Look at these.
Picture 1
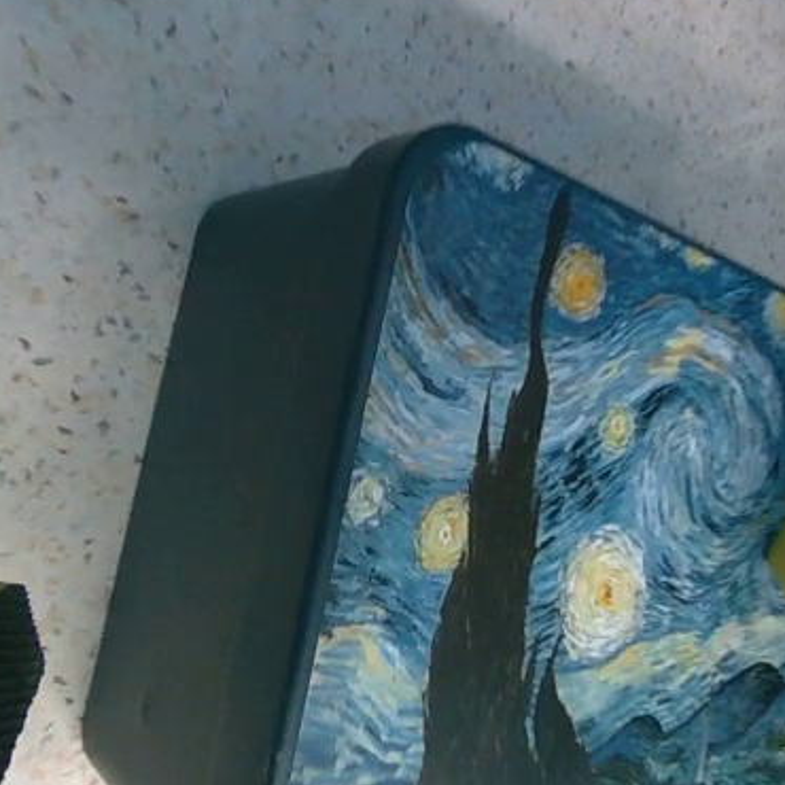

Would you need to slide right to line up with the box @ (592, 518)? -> Yes
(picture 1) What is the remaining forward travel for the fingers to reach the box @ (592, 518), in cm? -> Around 4.5 centimeters
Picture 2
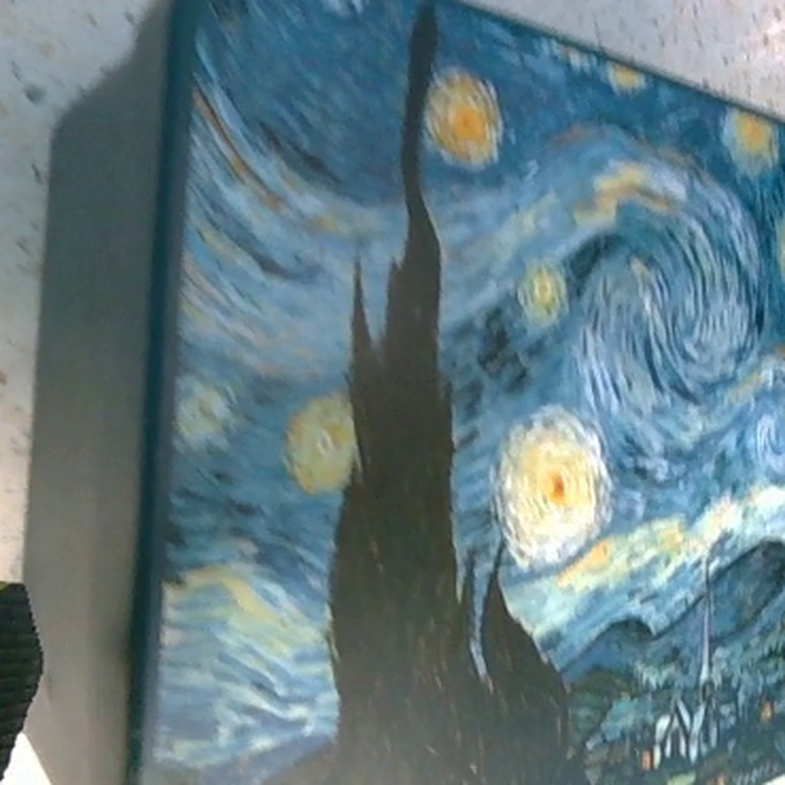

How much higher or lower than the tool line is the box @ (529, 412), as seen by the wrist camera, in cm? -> Up by 0.7 centimeters
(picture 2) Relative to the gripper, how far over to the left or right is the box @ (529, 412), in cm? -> Right by 1.4 centimeters
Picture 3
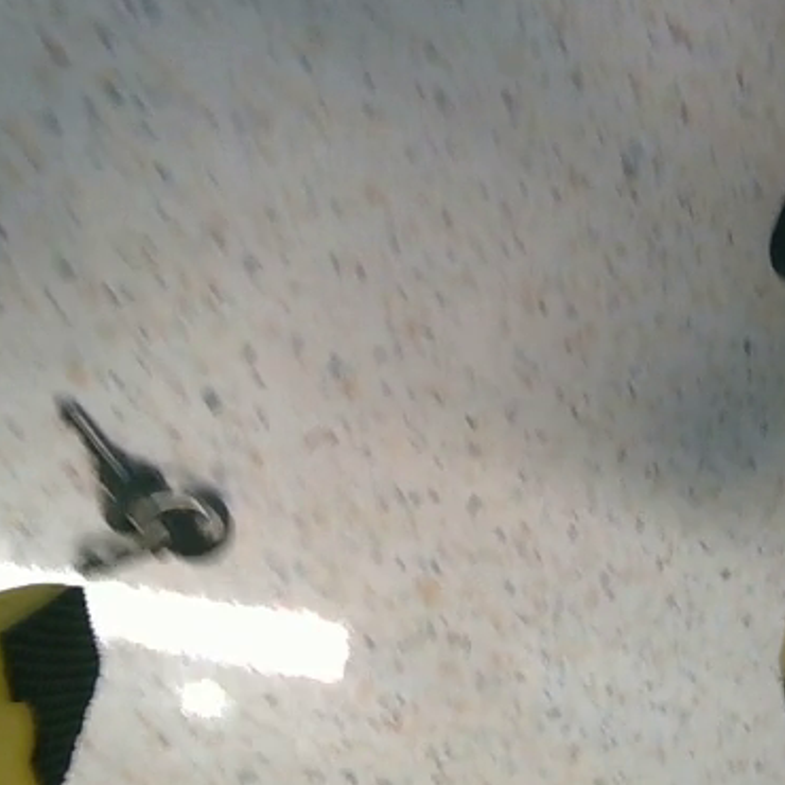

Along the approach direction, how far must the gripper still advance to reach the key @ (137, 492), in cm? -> Around 6.1 centimeters
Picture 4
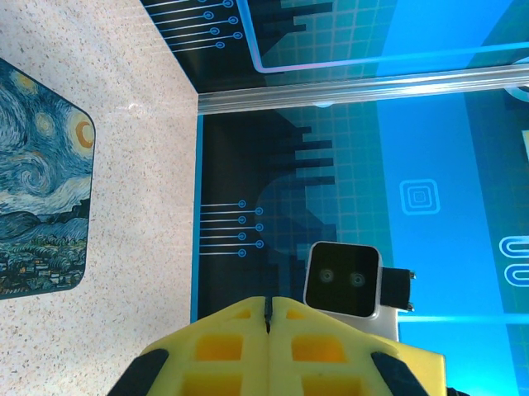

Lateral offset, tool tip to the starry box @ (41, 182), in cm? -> Left by 14.0 centimeters
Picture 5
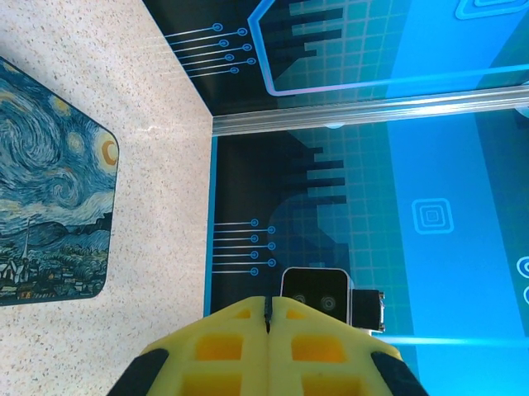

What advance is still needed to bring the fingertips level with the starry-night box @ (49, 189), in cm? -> Around 10.6 centimeters
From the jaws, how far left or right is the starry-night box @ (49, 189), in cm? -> Left by 13.5 centimeters
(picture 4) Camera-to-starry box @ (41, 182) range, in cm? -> Around 19.5 centimeters
